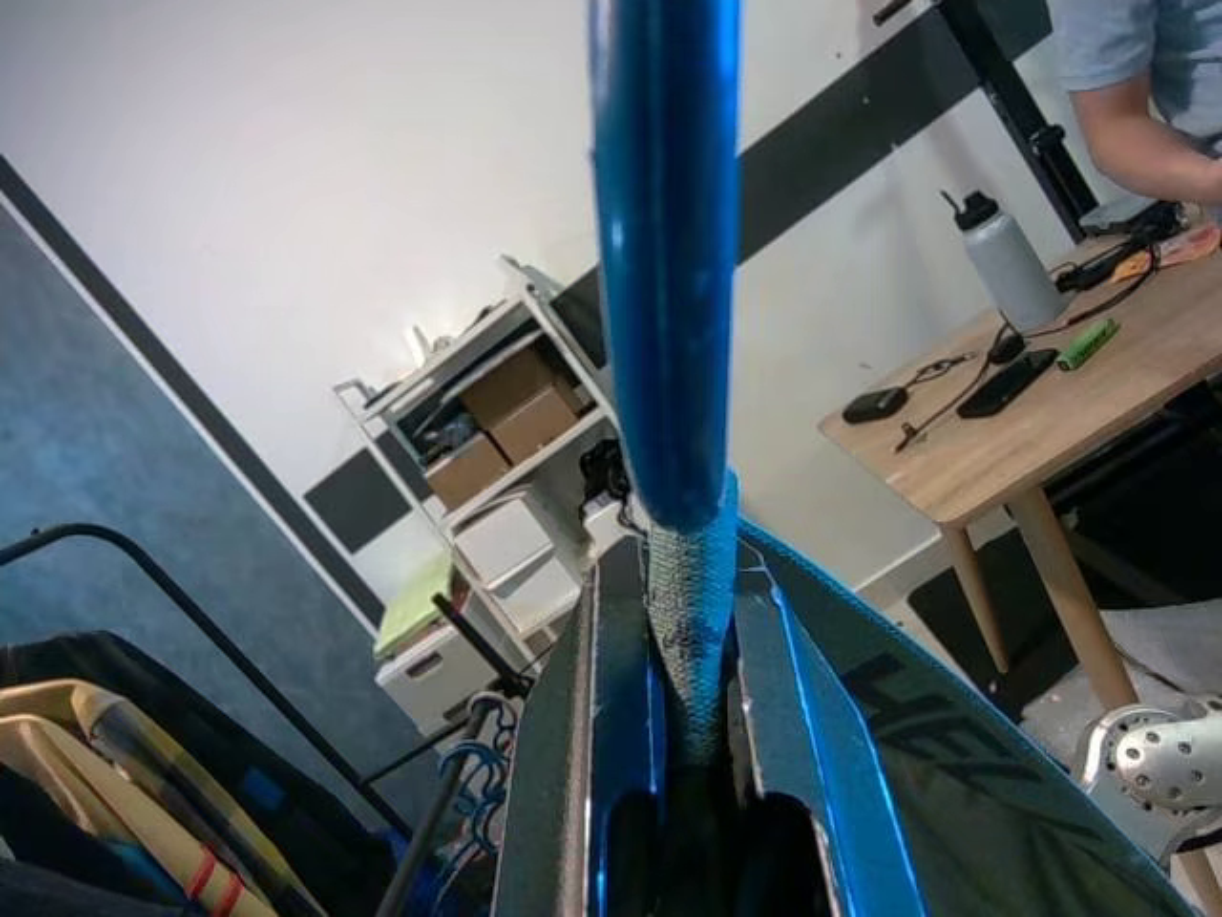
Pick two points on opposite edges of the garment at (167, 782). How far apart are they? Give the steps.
Real size: about 27.2 cm
Opposite edges: (31, 684), (293, 872)
Size in the image = sqrt((293 - 31)^2 + (872 - 684)^2) = 322 px
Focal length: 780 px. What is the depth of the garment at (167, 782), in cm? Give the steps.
Distance from the camera = focal length * real size / size in the image = 780 * 27.2 / 322 = 65.9 cm
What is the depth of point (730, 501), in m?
0.07
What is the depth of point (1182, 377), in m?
0.89
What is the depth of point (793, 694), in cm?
7.0
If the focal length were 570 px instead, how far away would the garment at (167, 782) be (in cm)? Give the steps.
Distance from the camera = focal length * real size / size in the image = 570 * 27.2 / 322 = 48.1 cm
